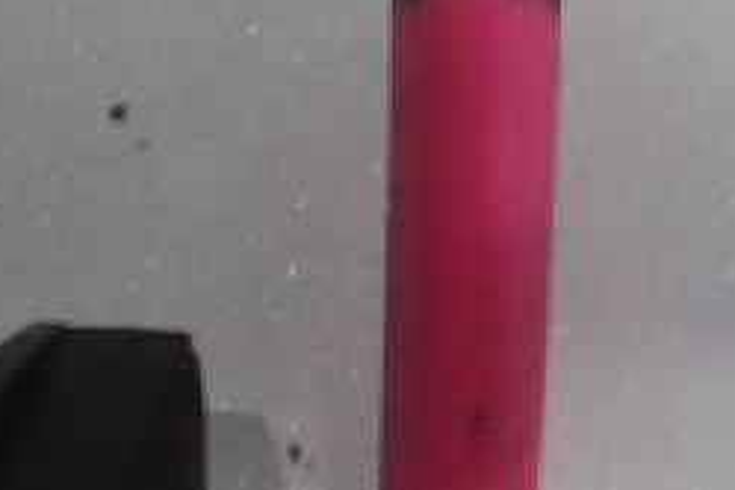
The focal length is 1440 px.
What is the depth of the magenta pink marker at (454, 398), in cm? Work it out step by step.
Real size ≈ 1.5 cm
Opposite edges: (385, 397), (541, 401)
Apparent size = sqrt((541 - 385)^2 + (401 - 397)^2) = 156 px
Distance from the camera = focal length * real size / apparent size = 1440 * 1.5 / 156 = 13.8 cm
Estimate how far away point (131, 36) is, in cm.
14.3
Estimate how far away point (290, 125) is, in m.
0.144
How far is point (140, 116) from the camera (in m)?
0.144
